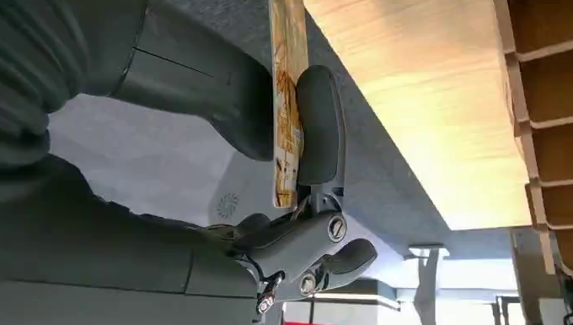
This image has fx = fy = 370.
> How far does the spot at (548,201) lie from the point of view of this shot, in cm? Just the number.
14.4
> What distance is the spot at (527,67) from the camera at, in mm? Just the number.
126
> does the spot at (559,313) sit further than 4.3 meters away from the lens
Nope
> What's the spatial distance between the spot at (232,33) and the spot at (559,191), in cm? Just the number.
125.7
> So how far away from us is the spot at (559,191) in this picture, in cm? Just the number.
14.4
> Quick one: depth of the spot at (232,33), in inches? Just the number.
50.1
